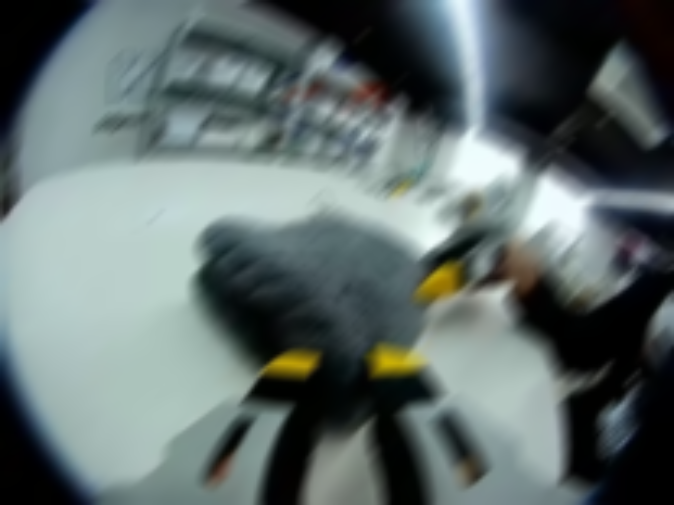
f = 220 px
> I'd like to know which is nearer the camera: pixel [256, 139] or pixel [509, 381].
pixel [509, 381]
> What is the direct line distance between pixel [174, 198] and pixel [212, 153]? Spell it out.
two hundred thirty-seven centimetres
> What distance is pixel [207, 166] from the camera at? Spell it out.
fifty-nine centimetres
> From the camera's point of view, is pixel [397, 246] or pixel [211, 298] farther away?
pixel [397, 246]
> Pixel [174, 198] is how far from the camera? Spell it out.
thirty-two centimetres
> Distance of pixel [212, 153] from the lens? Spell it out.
two hundred eight centimetres
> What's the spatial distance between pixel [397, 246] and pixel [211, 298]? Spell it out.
eighteen centimetres
